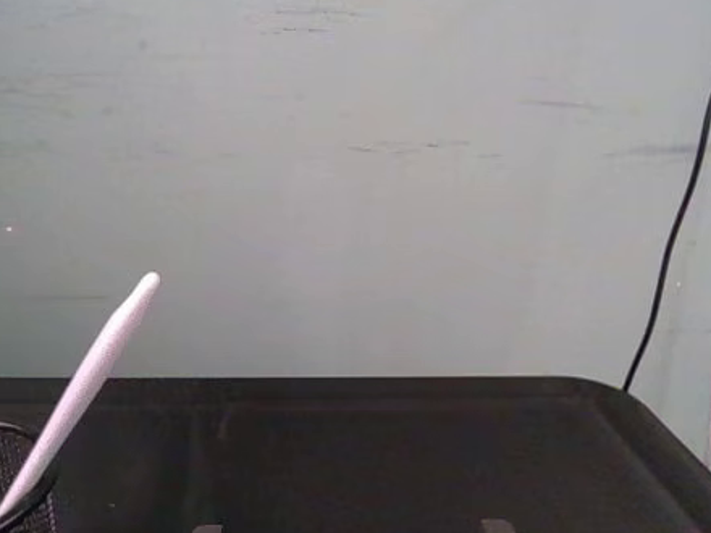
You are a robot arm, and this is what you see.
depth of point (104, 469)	39.5 cm
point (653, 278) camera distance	87.6 cm
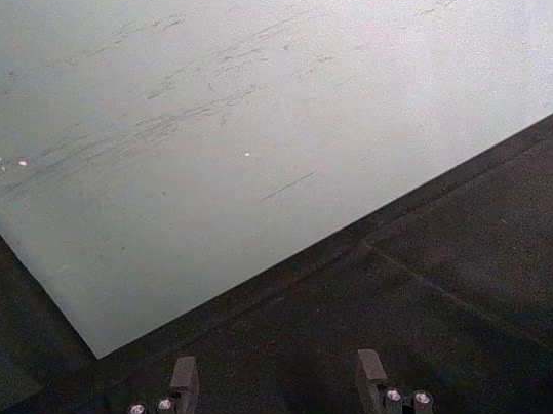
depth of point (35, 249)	64.0 cm
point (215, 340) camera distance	37.5 cm
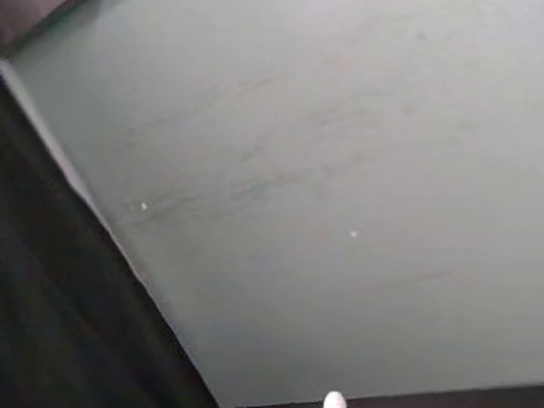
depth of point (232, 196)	86.1 cm
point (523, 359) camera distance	77.8 cm
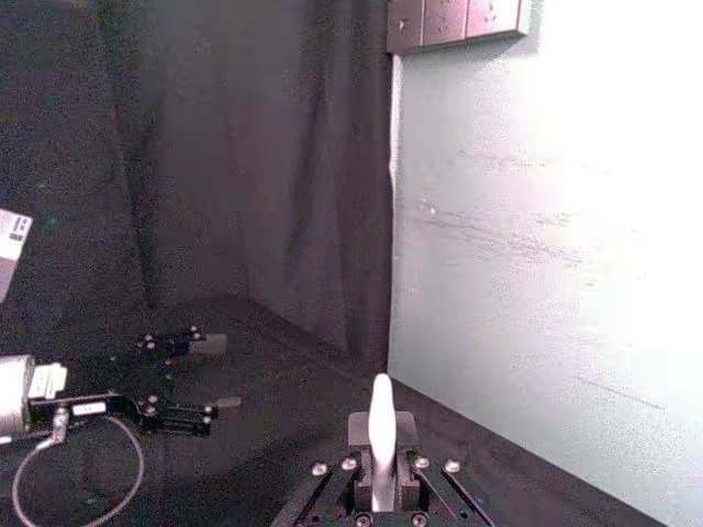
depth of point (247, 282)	92.3 cm
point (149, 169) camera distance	75.6 cm
